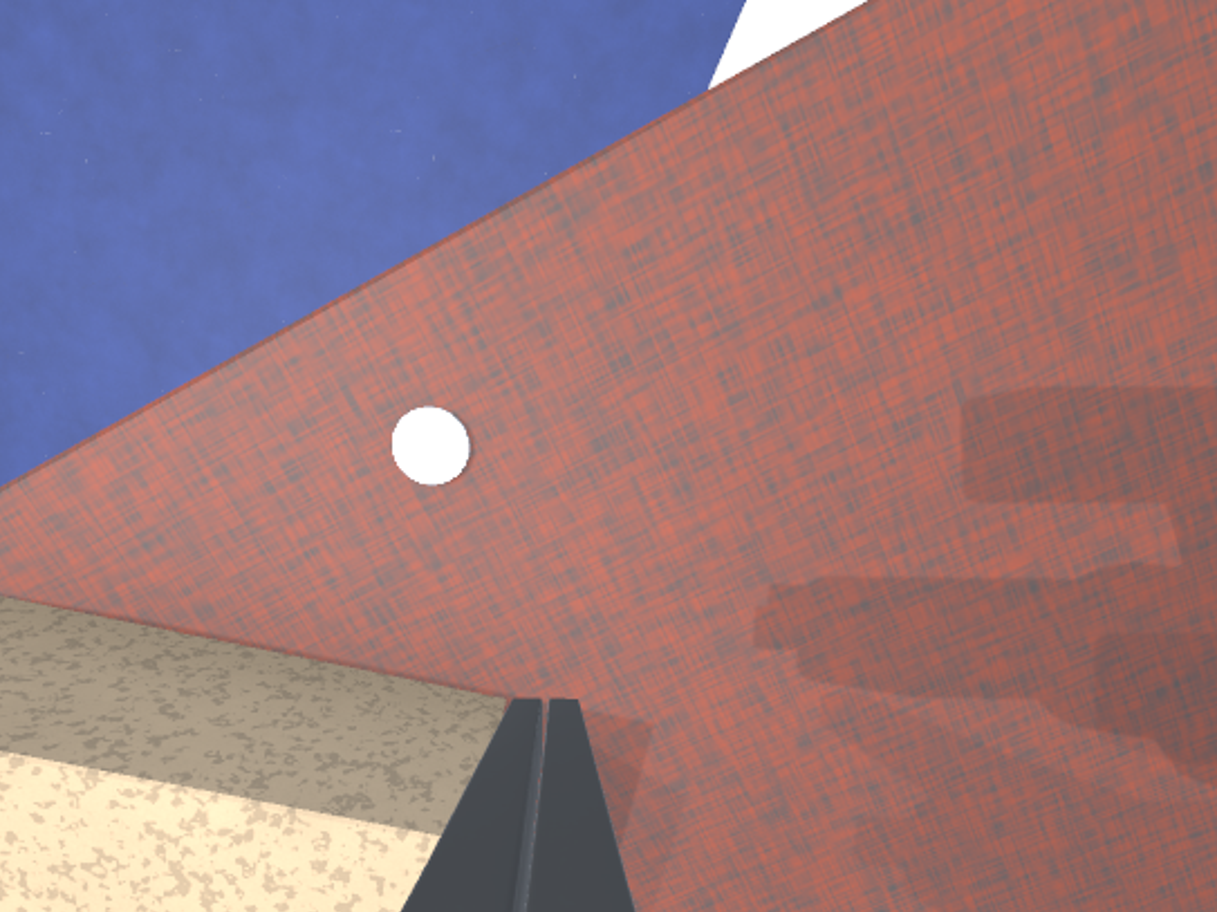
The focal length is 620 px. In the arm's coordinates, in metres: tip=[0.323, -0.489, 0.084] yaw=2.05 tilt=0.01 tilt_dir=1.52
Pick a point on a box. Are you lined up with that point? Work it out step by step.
Box: pixel (128, 843)
Spot straight below the gripper: (559, 566)
Gap right in the picture ~ -0.092 m
Gap up in the picture ~ -0.045 m
Picture right, in the arm's axes = (cos(yaw), sin(yaw)) = (cos(2.05), sin(2.05)) = (-0.461, 0.887)
Picture up, in the arm's axes = (-sin(yaw), cos(yaw)) = (-0.887, -0.461)
Move = gap right * picture right + gap up * picture up = -0.092 * (-0.461, 0.887) + (-0.045) * (-0.887, -0.461) = (0.082, -0.061) m
Target = tip + move = (0.323, -0.489) + (0.082, -0.061) = (0.405, -0.550) m
Distance to move = sqrt(0.082**2 + (-0.061)**2) = 0.102 m
Lined up (within 0.02 m)? 0.102 >= 0.02, so no
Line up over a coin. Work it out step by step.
Coin: pixel (431, 444)
Spot straight below the gripper: (559, 566)
Gap right in the picture ~ -0.037 m
Gap up in the picture ~ 0.037 m
Picture right, in the arm's axes = (cos(yaw), sin(yaw)) = (cos(2.05), sin(2.05)) = (-0.461, 0.887)
Picture up, in the arm's axes = (-sin(yaw), cos(yaw)) = (-0.887, -0.461)
Move = gap right * picture right + gap up * picture up = -0.037 * (-0.461, 0.887) + 0.037 * (-0.887, -0.461) = (-0.016, -0.050) m
Target = tip + move = (0.323, -0.489) + (-0.016, -0.050) = (0.307, -0.539) m
Distance to move = sqrt((-0.016)**2 + (-0.050)**2) = 0.052 m
Already lined up (within 0.02 m)? 0.052 >= 0.02, so no
